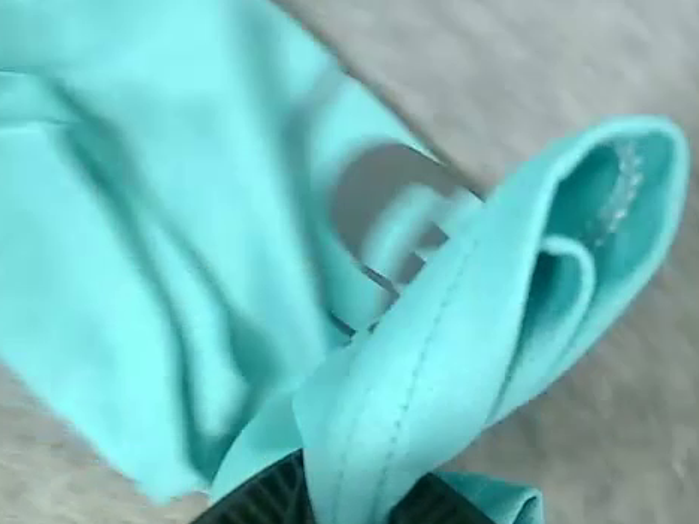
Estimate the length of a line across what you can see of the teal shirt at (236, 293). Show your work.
Real size ≈ 15.6 cm
Edge pixels: (175, 494), (314, 40)
Apparent size = sqrt((314 - 175)^2 + (494 - 40)^2) = 475 px
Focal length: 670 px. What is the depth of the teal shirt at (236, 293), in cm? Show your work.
Depth = focal length * real size / apparent size = 670 * 15.6 / 475 = 22.0 cm
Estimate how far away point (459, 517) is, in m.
0.109
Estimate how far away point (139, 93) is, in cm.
20.1
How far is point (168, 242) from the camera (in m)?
0.213
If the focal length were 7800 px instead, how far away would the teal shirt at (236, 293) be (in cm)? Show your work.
Depth = focal length * real size / apparent size = 7800 * 15.6 / 475 = 256.2 cm
